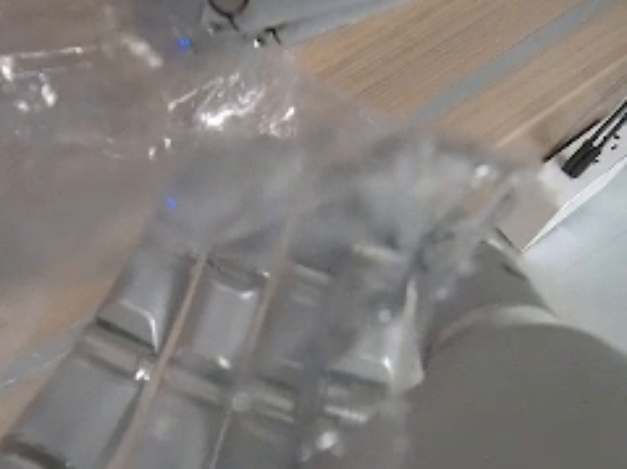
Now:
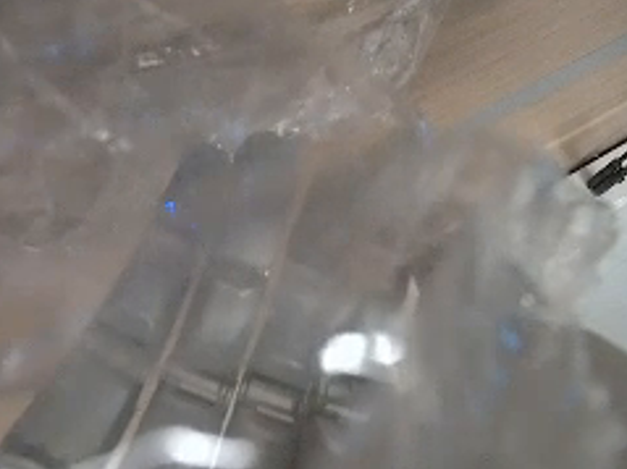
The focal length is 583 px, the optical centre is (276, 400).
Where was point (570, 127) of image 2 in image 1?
[534, 111]
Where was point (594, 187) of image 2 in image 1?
[569, 170]
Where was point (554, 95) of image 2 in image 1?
[512, 76]
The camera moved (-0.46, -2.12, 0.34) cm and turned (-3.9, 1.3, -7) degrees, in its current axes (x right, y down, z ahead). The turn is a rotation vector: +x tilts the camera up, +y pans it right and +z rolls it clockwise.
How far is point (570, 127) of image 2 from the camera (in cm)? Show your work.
Same point in image 1: (534, 111)
Lens distortion: small, but non-square pixels can throw off triangulation
Estimated depth: about 40.3 cm
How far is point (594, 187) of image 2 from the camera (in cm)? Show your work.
Same point in image 1: (569, 170)
Lens distortion: small, but non-square pixels can throw off triangulation
Estimated depth: about 55.1 cm
